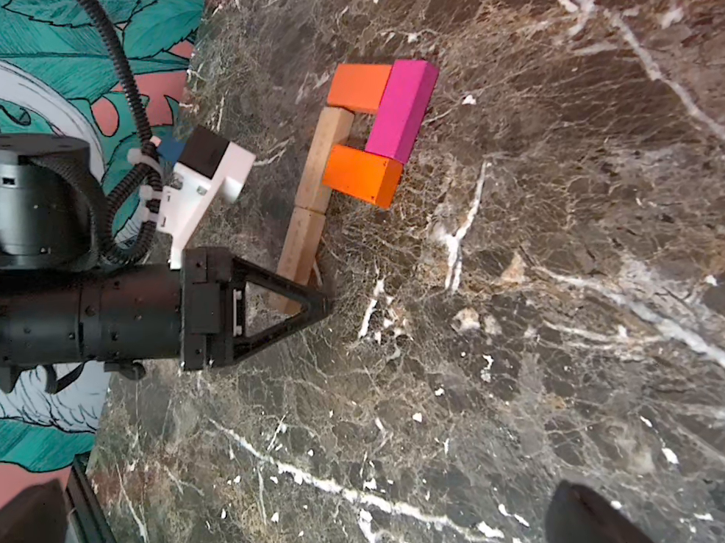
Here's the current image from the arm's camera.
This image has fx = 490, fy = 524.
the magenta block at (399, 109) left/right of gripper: right
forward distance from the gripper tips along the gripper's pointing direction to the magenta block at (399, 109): 10.0 inches
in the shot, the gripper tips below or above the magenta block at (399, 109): below
